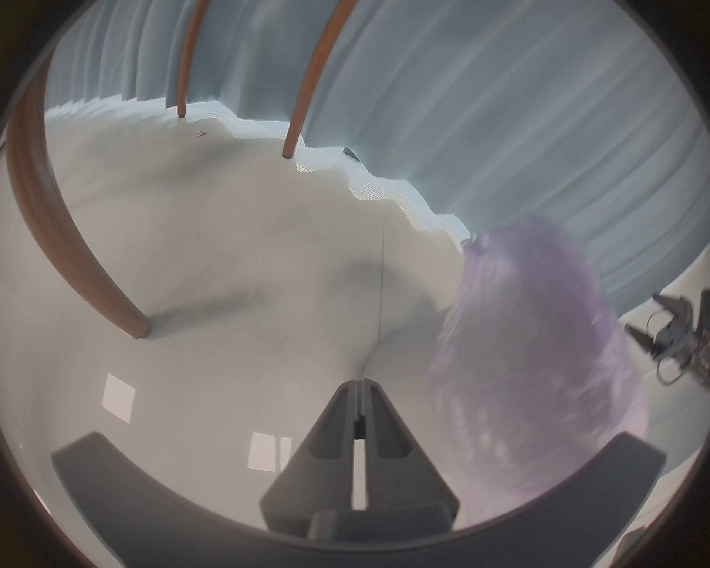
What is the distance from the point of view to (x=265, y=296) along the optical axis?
9.12 inches

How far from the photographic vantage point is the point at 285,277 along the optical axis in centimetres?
25.5

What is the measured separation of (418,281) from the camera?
390mm

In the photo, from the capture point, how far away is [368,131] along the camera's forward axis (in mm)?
381

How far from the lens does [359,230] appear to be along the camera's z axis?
14.70 inches

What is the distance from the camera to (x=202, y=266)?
20.5cm

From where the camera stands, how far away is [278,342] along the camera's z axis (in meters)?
0.215

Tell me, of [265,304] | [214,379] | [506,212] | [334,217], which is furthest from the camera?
[506,212]

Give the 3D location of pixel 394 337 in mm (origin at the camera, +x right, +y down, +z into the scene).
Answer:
(62, 83, 294)

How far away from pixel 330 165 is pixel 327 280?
336 millimetres

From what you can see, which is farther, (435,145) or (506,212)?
(506,212)

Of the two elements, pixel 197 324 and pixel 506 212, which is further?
pixel 506 212

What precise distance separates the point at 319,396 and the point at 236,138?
546mm

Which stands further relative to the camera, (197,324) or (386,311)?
(386,311)

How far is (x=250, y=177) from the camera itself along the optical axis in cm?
30.4

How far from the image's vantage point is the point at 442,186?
1.545 feet

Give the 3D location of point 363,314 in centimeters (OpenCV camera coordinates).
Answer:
(1.3, 4.5, 28.9)

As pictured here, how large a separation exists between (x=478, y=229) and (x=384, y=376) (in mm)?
599

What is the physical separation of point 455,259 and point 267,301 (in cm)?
54.3

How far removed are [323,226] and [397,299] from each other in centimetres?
18.6

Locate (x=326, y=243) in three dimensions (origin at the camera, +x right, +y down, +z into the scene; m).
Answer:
(-0.048, -0.069, 0.317)

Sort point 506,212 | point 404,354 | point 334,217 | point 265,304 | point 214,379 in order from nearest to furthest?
point 214,379, point 265,304, point 404,354, point 334,217, point 506,212

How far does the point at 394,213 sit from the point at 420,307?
25.6cm
